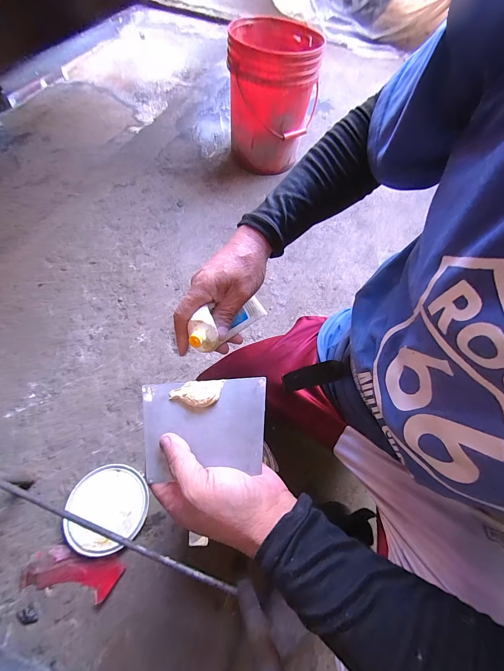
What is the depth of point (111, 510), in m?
0.538
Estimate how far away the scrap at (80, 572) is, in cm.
50.7
